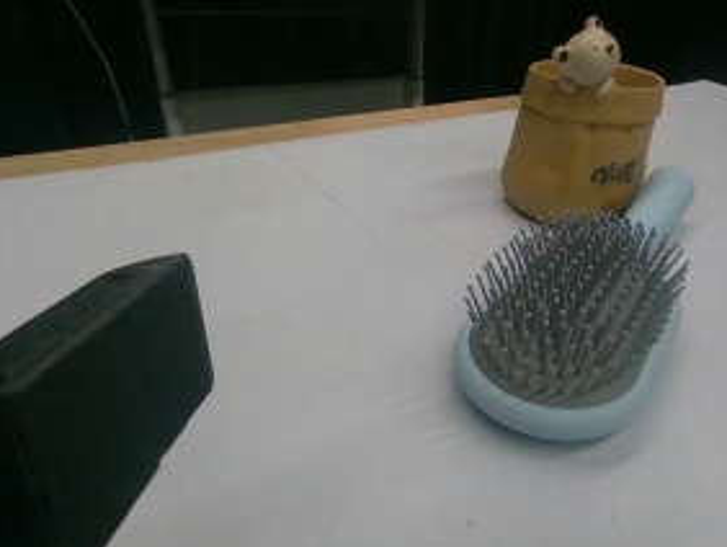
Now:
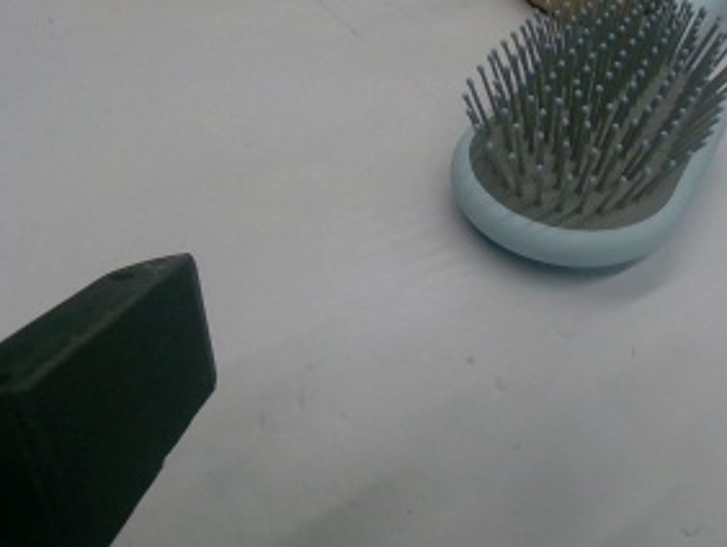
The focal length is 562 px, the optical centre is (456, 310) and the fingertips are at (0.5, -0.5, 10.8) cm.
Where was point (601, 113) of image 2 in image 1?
[575, 315]
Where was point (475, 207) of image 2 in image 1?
[474, 388]
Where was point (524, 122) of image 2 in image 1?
[514, 320]
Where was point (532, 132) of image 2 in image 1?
[520, 329]
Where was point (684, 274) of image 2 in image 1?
[654, 446]
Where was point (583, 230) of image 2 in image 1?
[565, 409]
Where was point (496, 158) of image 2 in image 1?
[491, 346]
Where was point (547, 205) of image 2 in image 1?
[534, 387]
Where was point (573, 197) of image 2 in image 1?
[555, 381]
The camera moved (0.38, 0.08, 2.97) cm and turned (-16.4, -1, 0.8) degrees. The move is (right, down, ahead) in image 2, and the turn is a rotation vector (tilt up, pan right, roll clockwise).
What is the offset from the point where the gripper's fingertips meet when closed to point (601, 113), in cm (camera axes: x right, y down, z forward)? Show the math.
In image 1: (575, 315)
Lens distortion: small
Corrected for the turn = (575, 315) rotated by (16.4, 1, -0.8) degrees = (589, 148)
Shift in y = 148 − 113 = 35 px
Pixels from centre = 148 − 310 = -162 px
Depth = (focal length × move down − pixels from centre × move ahead) / shift = (562 × 0.08 − (-162) × 2.97) / 35 = (44.96 − (-481.14)) / 35 = 526.1 / 35 = 15.0 cm
Right of the camera = (x − centre x) × depth / focal length = (601 − 456) × 15.0 / 562 = 3.9 cm
Down from the camera = (y − centre y) × depth / focal length = (113 − 310) × 15.0 / 562 = -5.3 cm
Offset = (right, down, depth) − fingertips = (3.9, -5.3, 15.0) − (0.5, -0.5, 10.8) = (3.4, -4.8, 4.2) cm
Between the fingers? no
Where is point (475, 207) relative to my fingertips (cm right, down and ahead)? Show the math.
In image 1: (474, 388)
Lens distortion: small
Corrected for the turn = (474, 388) rotated by (16.4, 1, -0.8) degrees = (484, 226)
Shift in y = 226 − 207 = 19 px
Pixels from centre = 226 − 310 = -84 px
Depth = (focal length × move down − pixels from centre × move ahead) / shift = (562 × 0.08 − (-84) × 2.97) / 19 = (44.96 − (-249.48)) / 19 = 294.44 / 19 = 15.5 cm
Right of the camera = (x − centre x) × depth / focal length = (475 − 456) × 15.5 / 562 = 0.5 cm
Down from the camera = (y − centre y) × depth / focal length = (207 − 310) × 15.5 / 562 = -2.8 cm
Offset = (right, down, depth) − fingertips = (0.5, -2.8, 15.5) − (0.5, -0.5, 10.8) = (0.0, -2.3, 4.7) cm
Between the fingers? no
